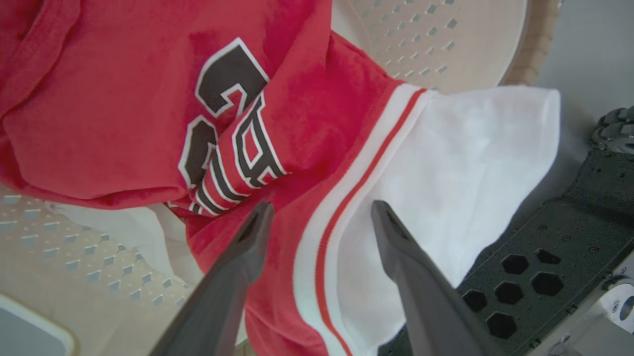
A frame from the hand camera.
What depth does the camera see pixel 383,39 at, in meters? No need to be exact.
0.17
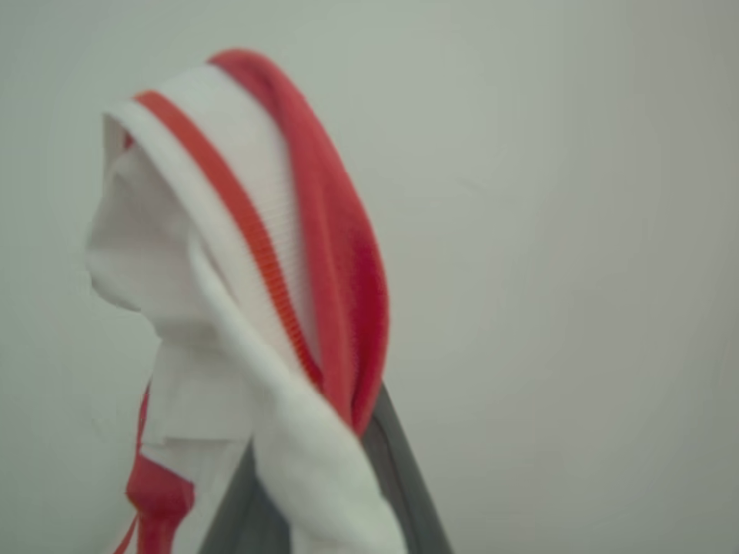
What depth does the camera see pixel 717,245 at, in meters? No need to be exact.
0.47
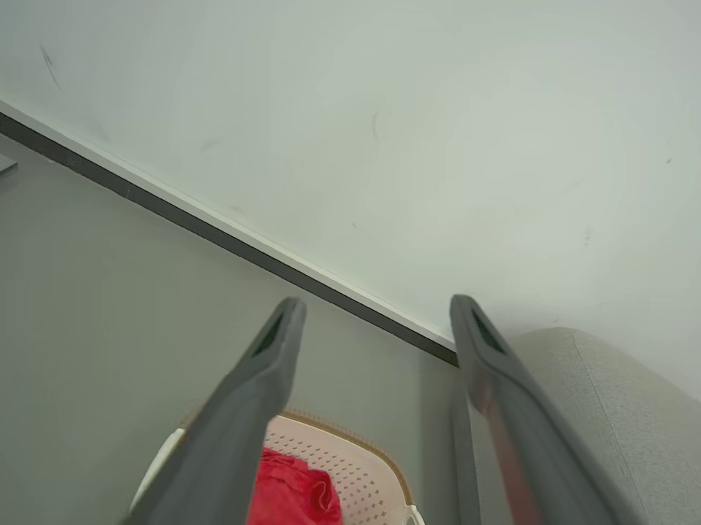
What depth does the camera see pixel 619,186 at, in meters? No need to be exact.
0.57
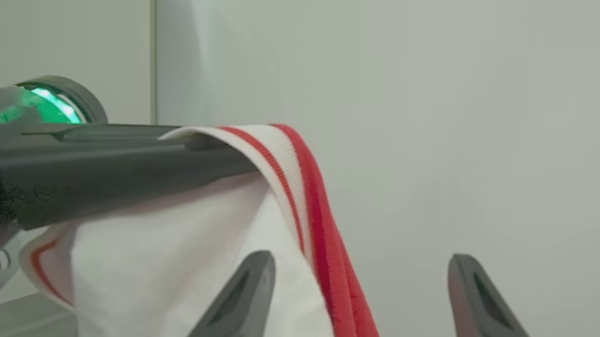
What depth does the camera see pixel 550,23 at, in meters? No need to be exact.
0.56
